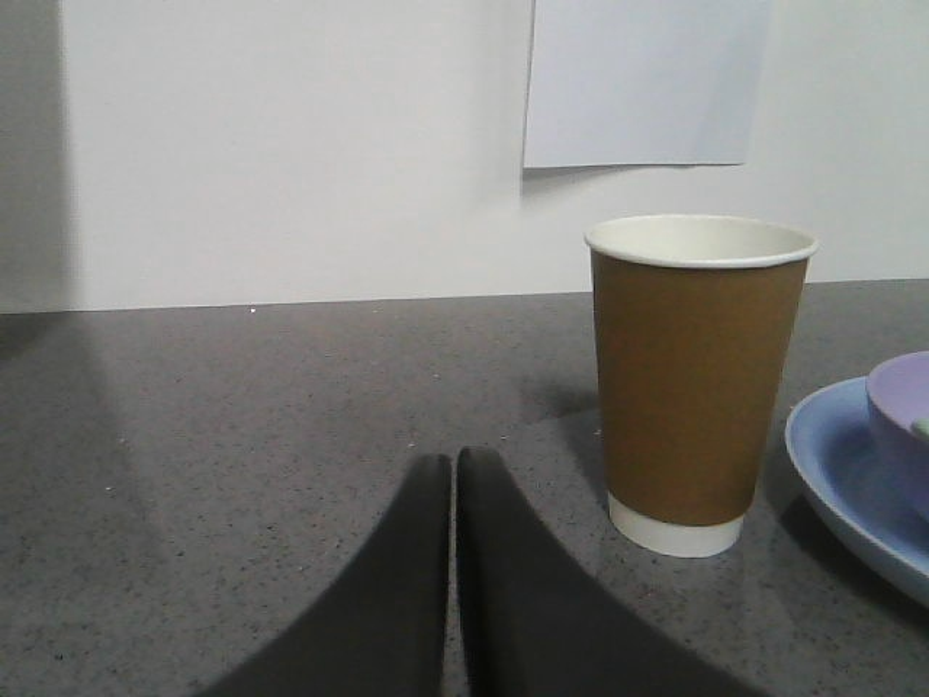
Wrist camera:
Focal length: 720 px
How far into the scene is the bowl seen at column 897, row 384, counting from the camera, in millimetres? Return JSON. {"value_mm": 318}
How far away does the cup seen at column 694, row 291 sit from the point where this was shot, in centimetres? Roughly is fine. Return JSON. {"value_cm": 26}
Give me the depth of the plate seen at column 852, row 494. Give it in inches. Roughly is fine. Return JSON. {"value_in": 12}
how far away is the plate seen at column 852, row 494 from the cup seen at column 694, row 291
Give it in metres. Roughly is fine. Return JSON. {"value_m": 0.13}
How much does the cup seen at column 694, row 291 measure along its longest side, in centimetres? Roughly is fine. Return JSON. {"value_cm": 14}
